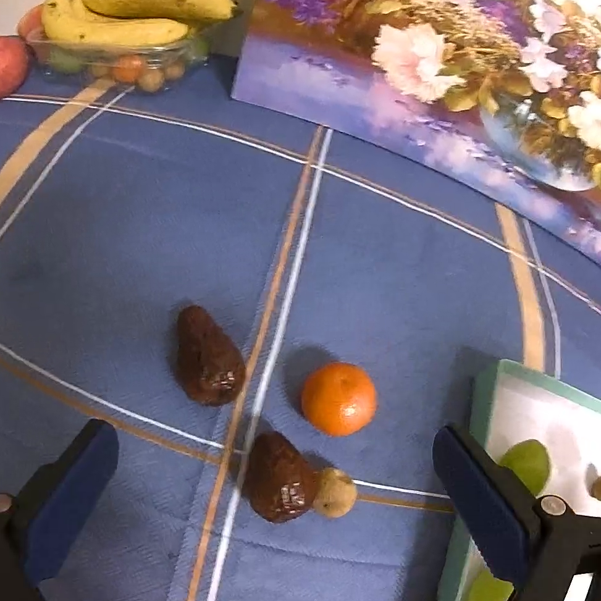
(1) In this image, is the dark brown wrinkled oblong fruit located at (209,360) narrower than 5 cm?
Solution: yep
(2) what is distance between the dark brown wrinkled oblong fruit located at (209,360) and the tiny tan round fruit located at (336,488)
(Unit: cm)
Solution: about 8.8 cm
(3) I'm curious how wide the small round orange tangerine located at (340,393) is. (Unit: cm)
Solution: about 3.9 cm
